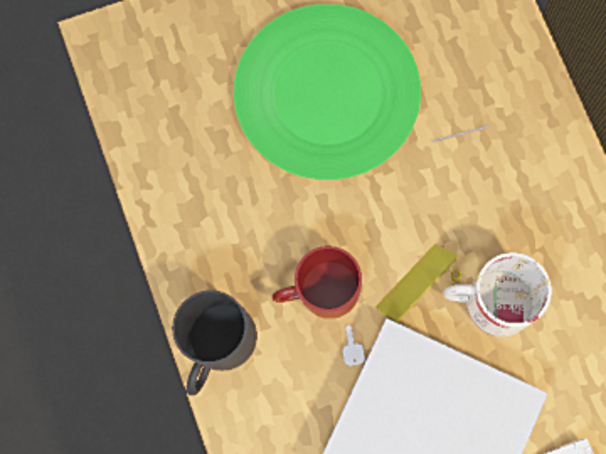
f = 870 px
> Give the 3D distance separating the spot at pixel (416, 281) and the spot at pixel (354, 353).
about 11.5cm
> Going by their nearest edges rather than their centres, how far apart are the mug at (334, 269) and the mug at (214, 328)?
about 3.2cm
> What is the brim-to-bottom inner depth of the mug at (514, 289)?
about 9.4cm
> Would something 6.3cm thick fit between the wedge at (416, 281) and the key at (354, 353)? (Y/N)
N
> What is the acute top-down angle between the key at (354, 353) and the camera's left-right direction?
about 81 deg
